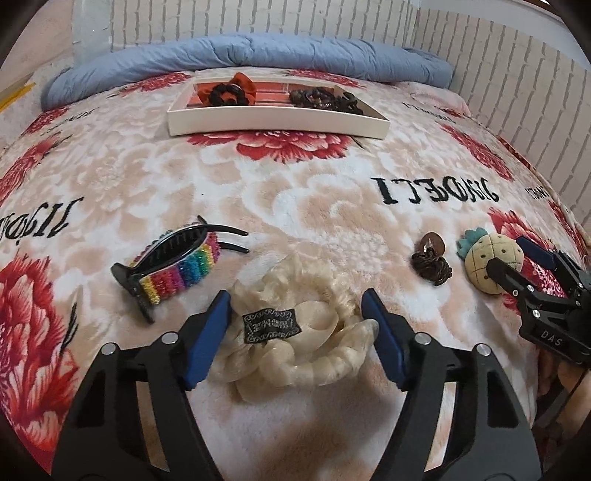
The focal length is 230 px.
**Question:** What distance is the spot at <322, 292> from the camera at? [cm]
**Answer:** It's roughly 10.8 cm from the lens.

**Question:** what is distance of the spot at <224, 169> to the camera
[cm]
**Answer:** Depth: 21.1 cm.

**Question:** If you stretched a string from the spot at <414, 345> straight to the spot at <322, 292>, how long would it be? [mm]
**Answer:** 52 mm

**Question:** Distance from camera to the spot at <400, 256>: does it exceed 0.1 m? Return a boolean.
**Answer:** true

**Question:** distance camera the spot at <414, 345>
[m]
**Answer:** Roughly 0.068 m.

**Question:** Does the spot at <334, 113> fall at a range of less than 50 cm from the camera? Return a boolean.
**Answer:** true

